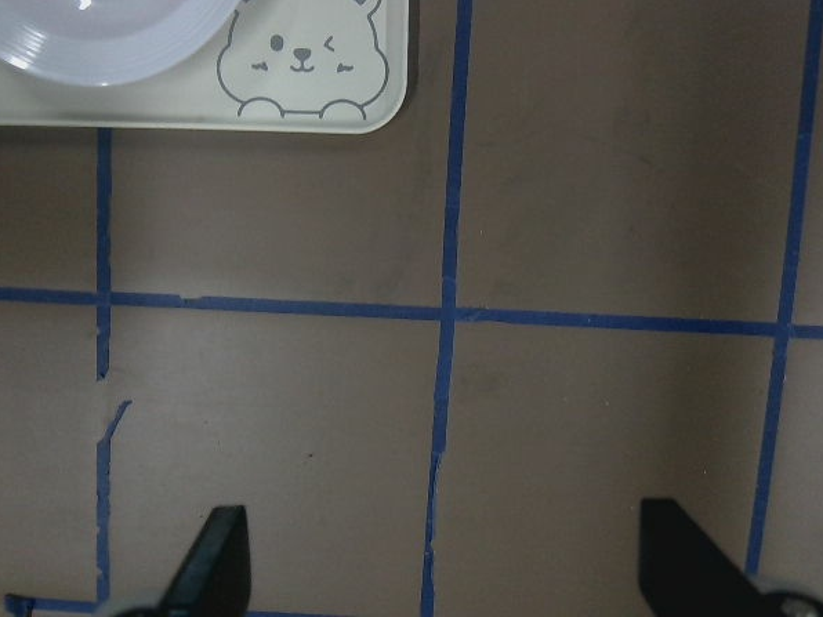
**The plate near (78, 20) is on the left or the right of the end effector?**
Left

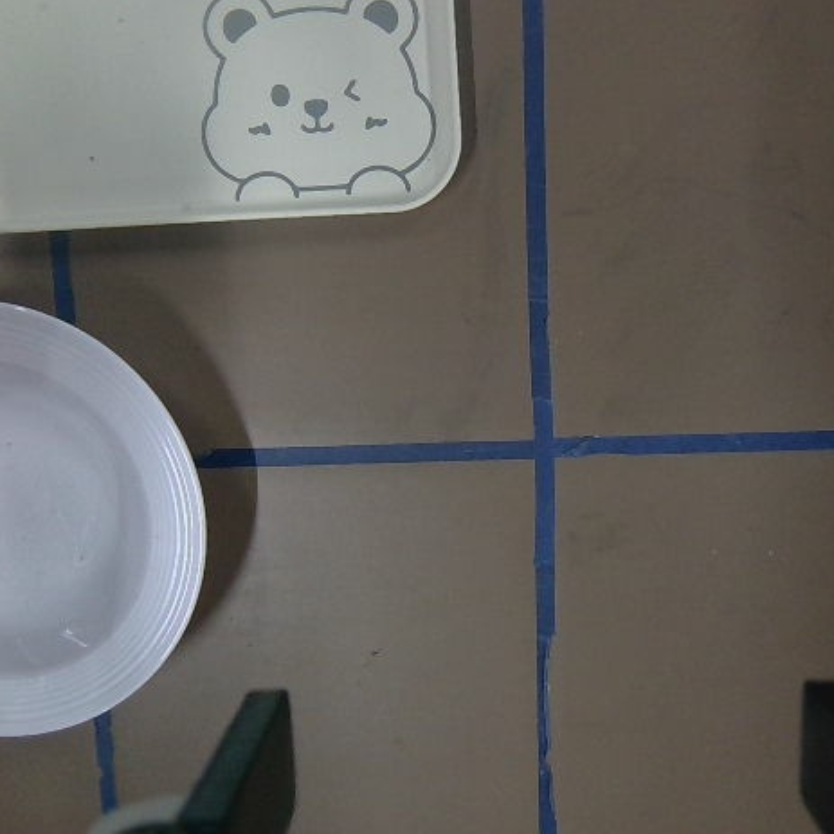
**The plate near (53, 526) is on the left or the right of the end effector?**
Left

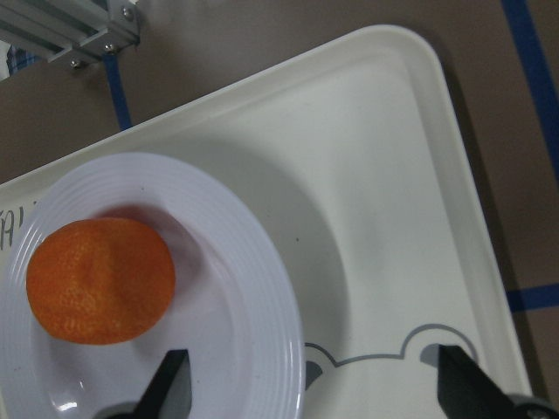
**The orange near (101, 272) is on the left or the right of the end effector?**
Left

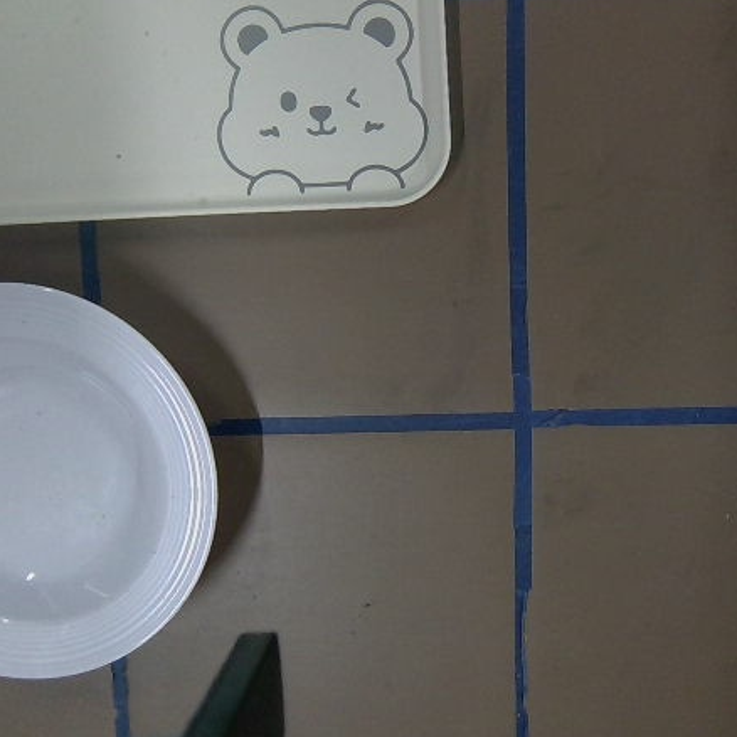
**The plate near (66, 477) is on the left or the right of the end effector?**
Left

